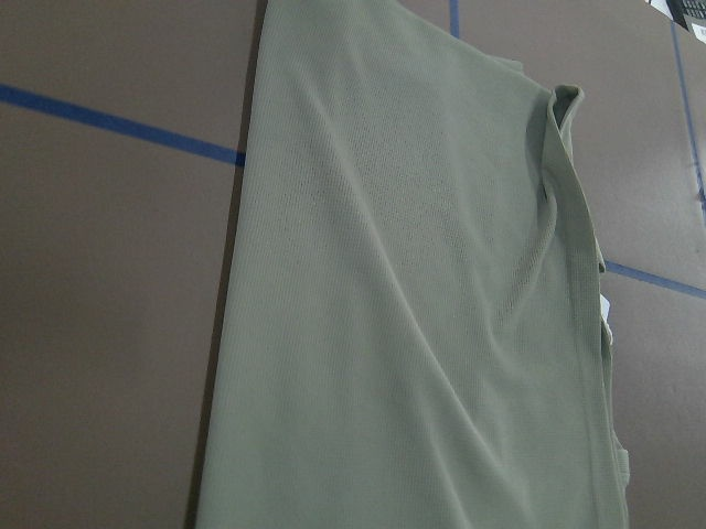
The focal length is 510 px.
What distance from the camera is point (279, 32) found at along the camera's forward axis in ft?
1.191

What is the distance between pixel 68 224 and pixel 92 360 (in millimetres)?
71

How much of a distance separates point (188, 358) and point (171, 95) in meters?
0.158

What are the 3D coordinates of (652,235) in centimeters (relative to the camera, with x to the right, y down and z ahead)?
(31.7, -3.4, 54.3)

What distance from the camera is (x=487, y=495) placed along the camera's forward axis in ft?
1.135

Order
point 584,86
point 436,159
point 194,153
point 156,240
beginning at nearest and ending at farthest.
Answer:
point 156,240 → point 194,153 → point 436,159 → point 584,86

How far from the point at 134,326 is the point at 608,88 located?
1.832 feet

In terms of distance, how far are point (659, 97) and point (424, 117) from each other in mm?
402

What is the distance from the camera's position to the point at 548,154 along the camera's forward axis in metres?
0.479

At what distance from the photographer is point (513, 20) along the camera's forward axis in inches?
20.43

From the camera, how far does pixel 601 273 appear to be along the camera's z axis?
0.480m

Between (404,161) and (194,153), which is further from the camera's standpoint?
(404,161)

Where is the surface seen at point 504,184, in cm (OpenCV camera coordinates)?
(13.0, -7.1, 44.1)

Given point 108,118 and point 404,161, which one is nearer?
point 108,118

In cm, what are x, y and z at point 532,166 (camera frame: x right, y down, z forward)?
(16.3, -9.2, 46.9)

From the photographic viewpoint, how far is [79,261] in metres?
0.261

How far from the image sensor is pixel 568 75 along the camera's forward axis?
1.784 feet

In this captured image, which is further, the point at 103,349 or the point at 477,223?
the point at 477,223

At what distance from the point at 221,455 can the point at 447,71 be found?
1.166 feet

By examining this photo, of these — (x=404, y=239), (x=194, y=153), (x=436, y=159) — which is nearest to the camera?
(x=194, y=153)

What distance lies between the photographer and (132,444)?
251 millimetres

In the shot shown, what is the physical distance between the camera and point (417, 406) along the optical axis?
1.108 feet

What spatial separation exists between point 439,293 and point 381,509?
14.9 centimetres
